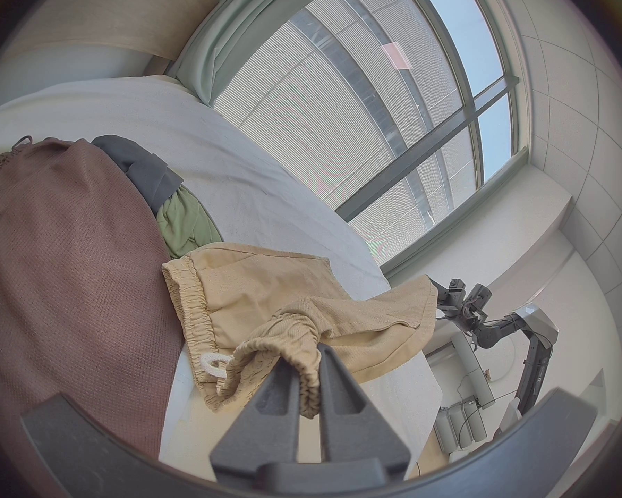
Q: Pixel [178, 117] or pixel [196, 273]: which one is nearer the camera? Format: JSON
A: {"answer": "pixel [196, 273]"}
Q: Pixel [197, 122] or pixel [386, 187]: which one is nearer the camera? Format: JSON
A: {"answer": "pixel [197, 122]"}
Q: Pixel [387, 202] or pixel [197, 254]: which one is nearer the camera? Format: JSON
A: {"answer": "pixel [197, 254]"}
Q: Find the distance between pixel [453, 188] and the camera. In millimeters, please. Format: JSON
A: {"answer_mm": 1585}
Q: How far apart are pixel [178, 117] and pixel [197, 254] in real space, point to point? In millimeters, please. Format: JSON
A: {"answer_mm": 528}
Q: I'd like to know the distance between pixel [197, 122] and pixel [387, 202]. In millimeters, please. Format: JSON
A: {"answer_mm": 1535}
